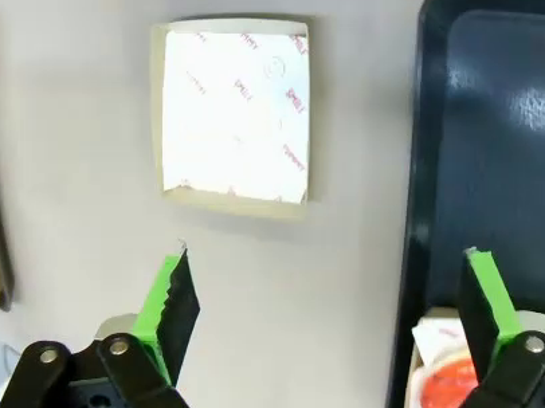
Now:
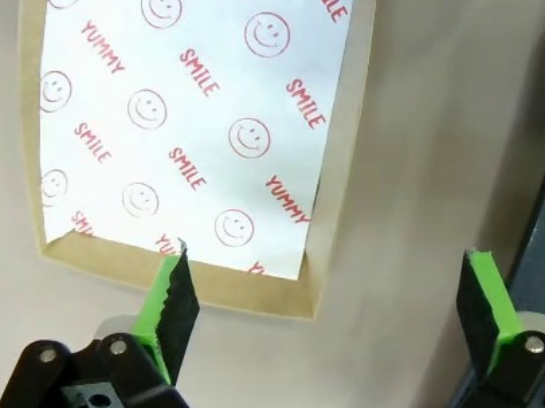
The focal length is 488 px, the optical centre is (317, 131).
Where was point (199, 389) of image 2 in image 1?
[255, 301]
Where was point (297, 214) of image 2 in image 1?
[299, 165]
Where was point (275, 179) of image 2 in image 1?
[286, 146]
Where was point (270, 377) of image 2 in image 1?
[298, 286]
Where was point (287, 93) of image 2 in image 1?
[287, 97]
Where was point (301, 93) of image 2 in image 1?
[293, 96]
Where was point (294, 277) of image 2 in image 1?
[298, 201]
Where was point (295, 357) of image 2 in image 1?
[312, 267]
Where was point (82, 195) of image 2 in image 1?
[185, 163]
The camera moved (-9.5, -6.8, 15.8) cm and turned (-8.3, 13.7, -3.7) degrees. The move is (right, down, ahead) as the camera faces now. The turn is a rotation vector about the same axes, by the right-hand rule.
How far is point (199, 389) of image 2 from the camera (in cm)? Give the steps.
Match in image 1: (255, 301)
Lens distortion: too large to triangulate
Depth ≈ 26.0 cm
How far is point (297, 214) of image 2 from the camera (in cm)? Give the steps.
Match in image 1: (299, 165)
Lens distortion: small
With the camera's turn undone = (299, 165) rotated by (8.3, -13.7, 3.7) degrees = (179, 89)
Disparity in y = 89 - 214 = -125 px
Pixels from centre = 89 - 131 = -42 px
Depth = (focal length · move down - pixels from centre · move ahead) / disparity = (488 · (-6.8) - (-42) · 15.8) / (-125) = (-3318.4 - (-663.6)) / (-125) = -2654.8 / (-125) = 21.2 cm
